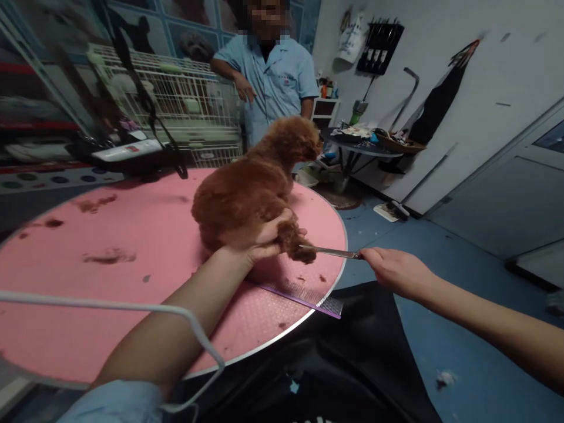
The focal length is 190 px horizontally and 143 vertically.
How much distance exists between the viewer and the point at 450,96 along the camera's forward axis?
3.614 ft

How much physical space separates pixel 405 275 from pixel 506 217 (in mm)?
1961

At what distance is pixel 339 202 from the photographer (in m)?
1.782

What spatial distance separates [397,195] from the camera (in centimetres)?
171.9

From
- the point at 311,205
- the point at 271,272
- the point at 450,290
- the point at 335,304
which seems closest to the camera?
the point at 450,290

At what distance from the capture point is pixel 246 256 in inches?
11.33

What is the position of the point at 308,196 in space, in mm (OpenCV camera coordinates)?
(96, -73, 652)

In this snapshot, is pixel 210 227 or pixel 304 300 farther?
pixel 304 300

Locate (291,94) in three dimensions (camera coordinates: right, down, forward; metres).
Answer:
(0.066, -0.944, 1.143)

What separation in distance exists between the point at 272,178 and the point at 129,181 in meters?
0.548

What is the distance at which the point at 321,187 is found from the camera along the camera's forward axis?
78.56 inches

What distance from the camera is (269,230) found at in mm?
293

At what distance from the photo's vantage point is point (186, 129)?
54.34 inches

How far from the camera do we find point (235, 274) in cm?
28.1

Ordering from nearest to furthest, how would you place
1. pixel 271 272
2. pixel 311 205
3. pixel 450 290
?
1. pixel 450 290
2. pixel 271 272
3. pixel 311 205

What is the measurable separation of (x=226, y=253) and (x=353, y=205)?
1694 mm

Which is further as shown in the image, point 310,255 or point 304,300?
point 304,300

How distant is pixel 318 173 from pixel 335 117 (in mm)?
778

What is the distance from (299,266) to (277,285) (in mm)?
71

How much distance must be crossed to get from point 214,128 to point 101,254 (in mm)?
1302

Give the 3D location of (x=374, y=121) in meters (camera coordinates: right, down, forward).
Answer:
(0.768, -0.993, 1.447)

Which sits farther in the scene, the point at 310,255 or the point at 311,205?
the point at 311,205

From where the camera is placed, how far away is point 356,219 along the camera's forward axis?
1.610 metres
